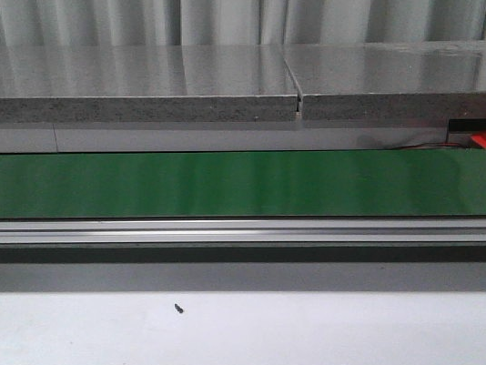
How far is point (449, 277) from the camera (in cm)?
39.3
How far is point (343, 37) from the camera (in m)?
1.235
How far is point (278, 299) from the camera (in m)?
0.372
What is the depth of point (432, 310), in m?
0.353
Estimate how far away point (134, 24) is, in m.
1.287
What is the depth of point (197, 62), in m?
1.254
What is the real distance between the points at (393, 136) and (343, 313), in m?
0.400
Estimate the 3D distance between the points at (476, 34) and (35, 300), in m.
1.279
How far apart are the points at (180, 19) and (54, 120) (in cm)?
64.9
